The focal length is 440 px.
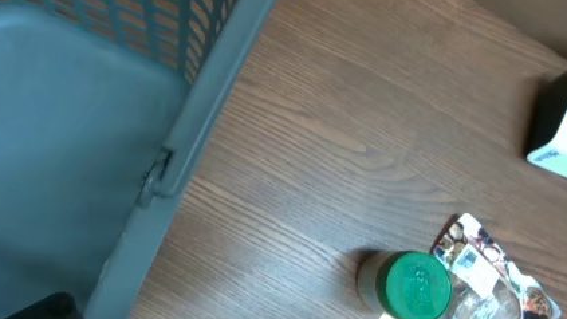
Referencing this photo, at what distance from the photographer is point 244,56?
210 mm

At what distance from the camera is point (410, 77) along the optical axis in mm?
530

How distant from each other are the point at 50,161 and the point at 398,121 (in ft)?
1.236

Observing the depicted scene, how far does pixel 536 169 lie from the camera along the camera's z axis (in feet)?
1.749

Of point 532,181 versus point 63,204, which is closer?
point 63,204

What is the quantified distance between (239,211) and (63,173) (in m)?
0.175

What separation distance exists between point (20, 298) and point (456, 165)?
1.565 ft

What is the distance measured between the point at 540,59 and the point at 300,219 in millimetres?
392

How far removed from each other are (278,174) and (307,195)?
39 millimetres

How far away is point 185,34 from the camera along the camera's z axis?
0.374 m

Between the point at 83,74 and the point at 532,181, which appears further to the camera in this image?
the point at 532,181

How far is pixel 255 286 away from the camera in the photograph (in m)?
0.453

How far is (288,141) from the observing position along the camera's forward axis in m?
0.489

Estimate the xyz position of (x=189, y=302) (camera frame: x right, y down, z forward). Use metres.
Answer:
(-0.094, 0.144, 0.441)

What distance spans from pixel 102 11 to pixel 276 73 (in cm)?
18.9

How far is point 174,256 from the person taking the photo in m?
0.447

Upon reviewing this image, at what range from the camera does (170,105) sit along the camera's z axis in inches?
17.99

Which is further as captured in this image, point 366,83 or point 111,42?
point 366,83

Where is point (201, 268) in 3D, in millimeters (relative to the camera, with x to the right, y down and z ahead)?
(-83, 112, 449)

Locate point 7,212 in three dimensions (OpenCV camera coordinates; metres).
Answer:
(-0.259, 0.050, 0.417)

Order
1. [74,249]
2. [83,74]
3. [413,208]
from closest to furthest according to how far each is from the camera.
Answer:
[74,249], [83,74], [413,208]

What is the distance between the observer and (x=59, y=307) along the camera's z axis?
3.44 inches

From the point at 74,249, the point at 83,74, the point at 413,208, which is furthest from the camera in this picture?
the point at 413,208
